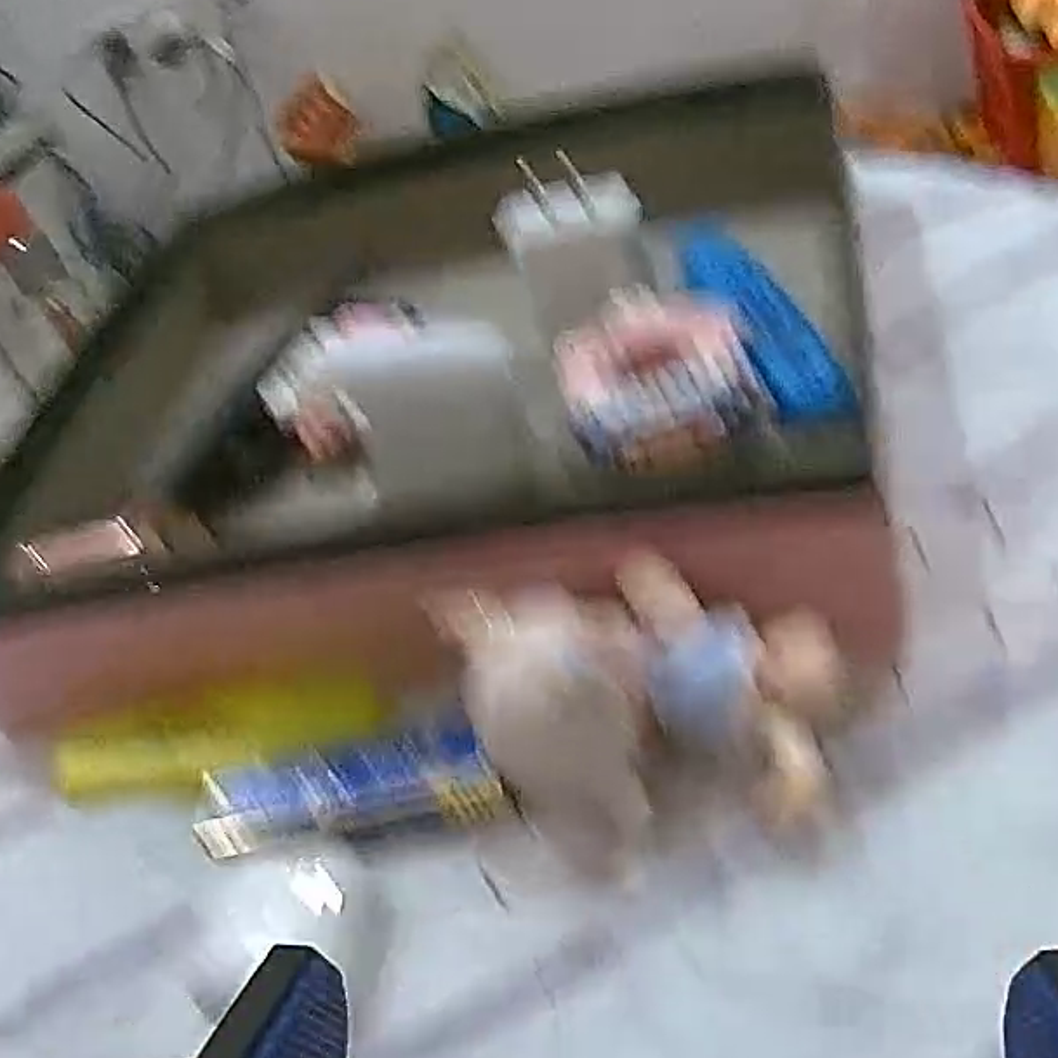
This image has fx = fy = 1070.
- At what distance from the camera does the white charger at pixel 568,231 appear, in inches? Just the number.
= 11.8
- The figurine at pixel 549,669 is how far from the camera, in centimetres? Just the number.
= 20.8
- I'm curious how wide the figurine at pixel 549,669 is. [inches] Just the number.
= 1.4
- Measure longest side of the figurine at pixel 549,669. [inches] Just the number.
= 2.4
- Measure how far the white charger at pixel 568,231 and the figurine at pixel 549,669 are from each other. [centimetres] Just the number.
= 16.2
